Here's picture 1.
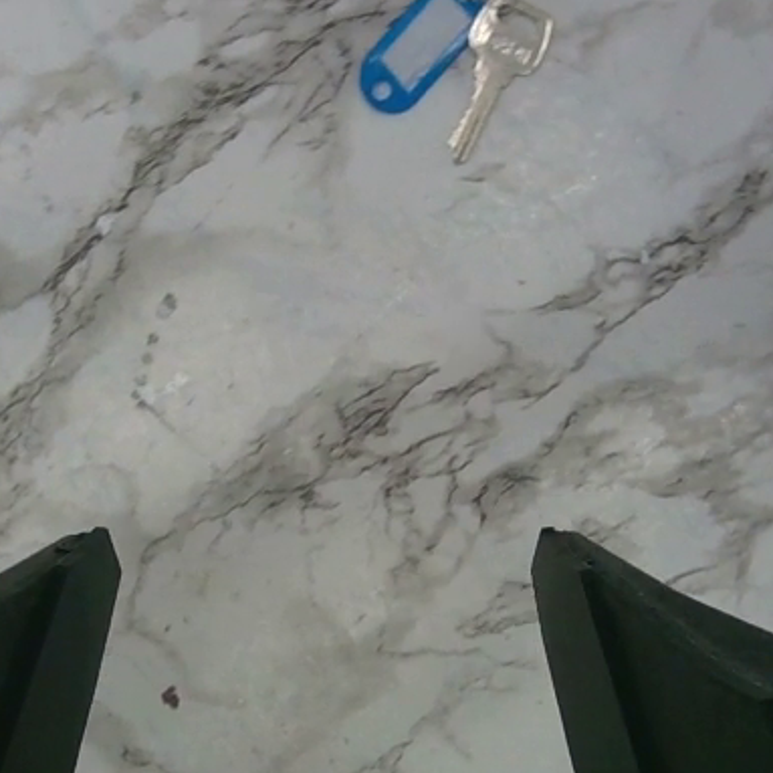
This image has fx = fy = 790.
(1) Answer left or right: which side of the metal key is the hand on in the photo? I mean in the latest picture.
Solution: left
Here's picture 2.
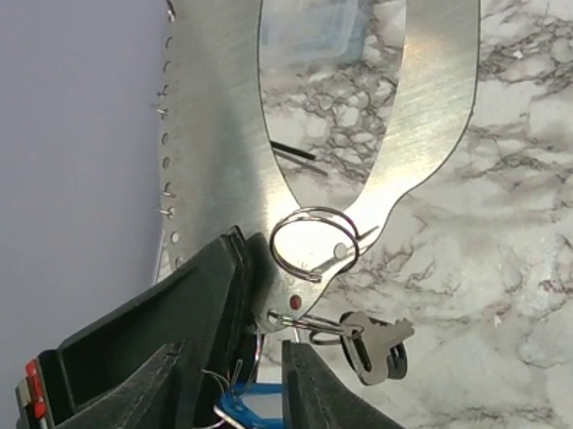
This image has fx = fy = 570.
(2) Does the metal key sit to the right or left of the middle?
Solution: right
